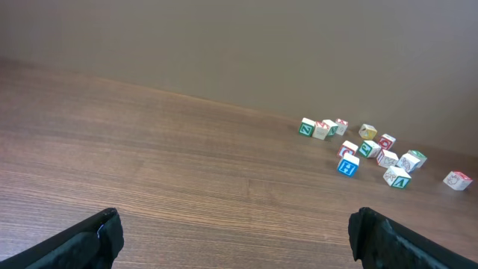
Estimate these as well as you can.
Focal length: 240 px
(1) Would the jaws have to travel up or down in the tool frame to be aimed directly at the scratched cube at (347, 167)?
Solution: down
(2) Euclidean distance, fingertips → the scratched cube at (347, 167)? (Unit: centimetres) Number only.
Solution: 42.1
